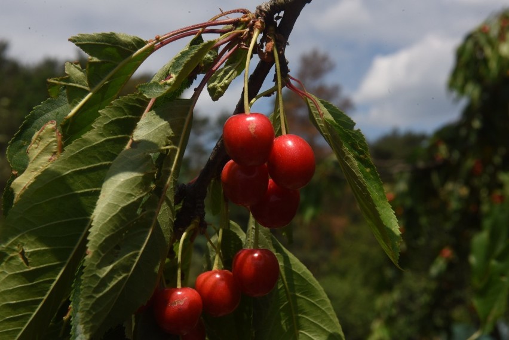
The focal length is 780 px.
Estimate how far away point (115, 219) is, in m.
0.27
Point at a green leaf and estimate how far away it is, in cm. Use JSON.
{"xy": [127, 227], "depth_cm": 26.9}
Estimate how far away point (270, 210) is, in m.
0.30
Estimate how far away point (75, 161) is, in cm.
27.7
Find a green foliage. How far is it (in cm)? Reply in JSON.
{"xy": [358, 173], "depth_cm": 28.3}
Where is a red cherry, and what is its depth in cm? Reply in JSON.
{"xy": [291, 162], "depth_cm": 28.7}
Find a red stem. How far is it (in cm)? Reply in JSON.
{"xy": [196, 27], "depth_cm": 32.0}
